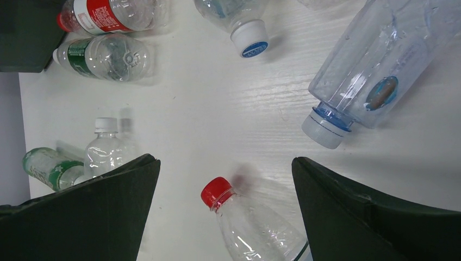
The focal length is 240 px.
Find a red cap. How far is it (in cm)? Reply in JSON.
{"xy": [215, 196], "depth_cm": 23.2}
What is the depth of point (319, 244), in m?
0.104
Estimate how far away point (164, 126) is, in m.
0.329
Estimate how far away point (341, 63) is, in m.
0.157
